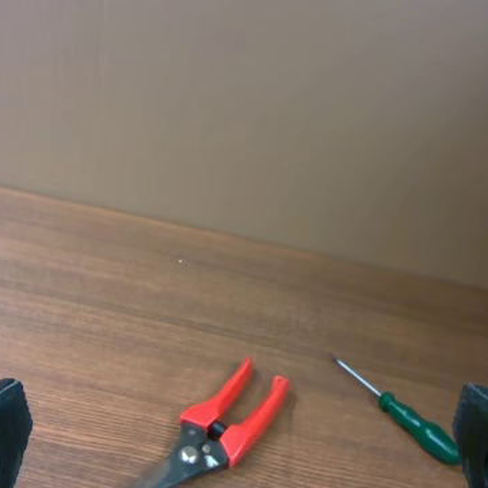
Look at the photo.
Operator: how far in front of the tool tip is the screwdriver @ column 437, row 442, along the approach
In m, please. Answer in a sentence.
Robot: Moving straight along its axis, the tool tip reaches the level of the screwdriver @ column 437, row 442 after 0.174m.
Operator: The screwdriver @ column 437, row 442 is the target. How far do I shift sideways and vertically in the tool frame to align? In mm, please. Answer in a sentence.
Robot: To center the screwdriver @ column 437, row 442 on the tool axis, the gripper moves 151mm to the right and 211mm down.
